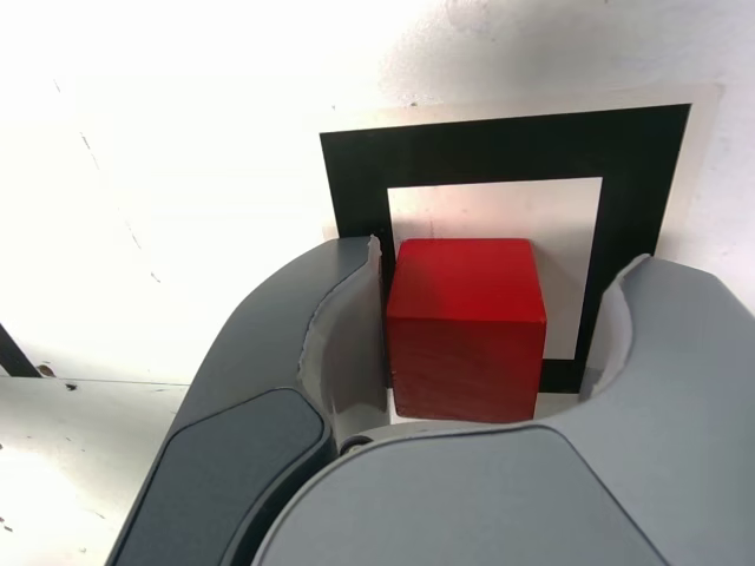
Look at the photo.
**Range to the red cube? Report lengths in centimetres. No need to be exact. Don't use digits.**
Eleven centimetres

